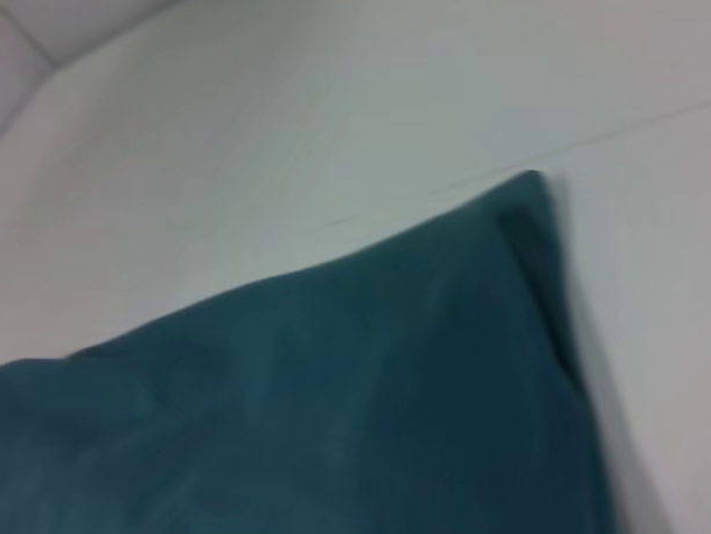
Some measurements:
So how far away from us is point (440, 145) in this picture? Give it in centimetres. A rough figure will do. 45cm
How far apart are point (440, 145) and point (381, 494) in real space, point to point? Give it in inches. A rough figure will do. 9in
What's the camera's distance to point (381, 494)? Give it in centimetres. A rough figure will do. 30cm
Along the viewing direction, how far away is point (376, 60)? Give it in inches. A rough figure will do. 22in
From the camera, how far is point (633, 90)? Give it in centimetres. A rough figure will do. 39cm
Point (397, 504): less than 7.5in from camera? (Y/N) N
